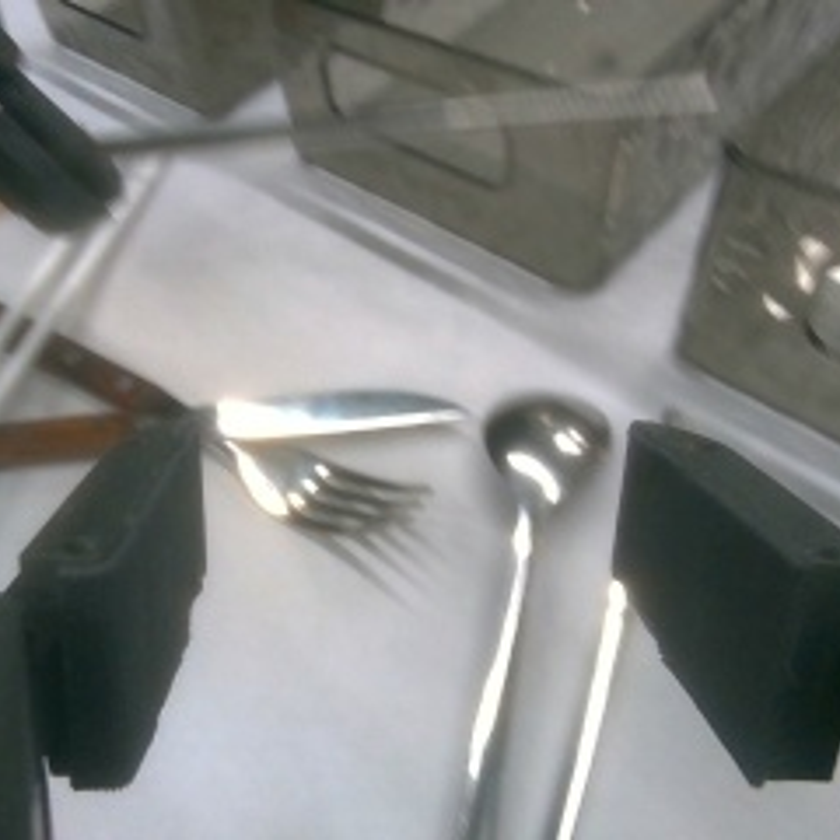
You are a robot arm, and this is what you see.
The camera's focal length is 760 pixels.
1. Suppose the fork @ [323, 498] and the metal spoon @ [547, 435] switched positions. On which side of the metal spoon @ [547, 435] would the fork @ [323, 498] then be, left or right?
Right
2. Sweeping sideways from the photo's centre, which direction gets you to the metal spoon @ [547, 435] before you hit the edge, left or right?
Right
